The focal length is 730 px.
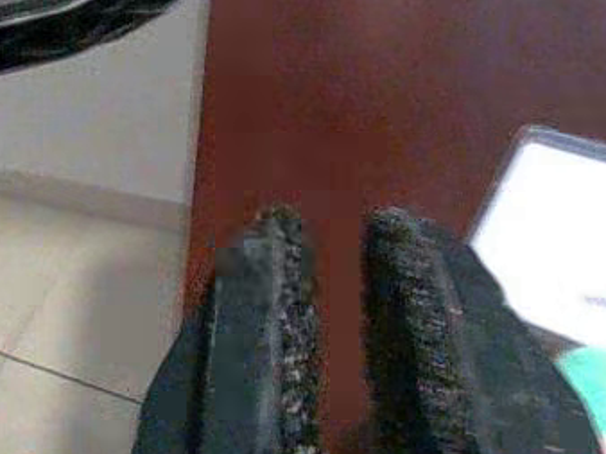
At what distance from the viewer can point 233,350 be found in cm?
7.5

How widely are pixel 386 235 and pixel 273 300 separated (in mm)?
20

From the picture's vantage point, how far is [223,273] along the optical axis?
0.084m

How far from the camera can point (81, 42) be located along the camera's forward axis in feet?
0.475

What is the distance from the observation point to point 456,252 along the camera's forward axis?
8.9 centimetres

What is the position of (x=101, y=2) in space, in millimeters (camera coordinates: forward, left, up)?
(141, 41, 45)

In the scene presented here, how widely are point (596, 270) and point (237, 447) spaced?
12.0cm

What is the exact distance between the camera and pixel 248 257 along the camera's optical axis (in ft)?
0.282

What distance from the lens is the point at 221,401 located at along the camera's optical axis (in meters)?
0.070

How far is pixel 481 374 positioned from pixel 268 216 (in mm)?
35

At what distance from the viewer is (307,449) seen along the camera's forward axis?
74mm

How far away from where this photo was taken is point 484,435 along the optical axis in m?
0.069

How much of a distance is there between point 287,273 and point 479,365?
0.077ft

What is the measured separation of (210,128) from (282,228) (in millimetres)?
139

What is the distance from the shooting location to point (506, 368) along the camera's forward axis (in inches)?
2.92

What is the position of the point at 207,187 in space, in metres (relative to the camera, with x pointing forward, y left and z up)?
(0.211, 0.028, 0.012)

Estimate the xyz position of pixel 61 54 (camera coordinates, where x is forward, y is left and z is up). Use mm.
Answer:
(145, 50, 35)
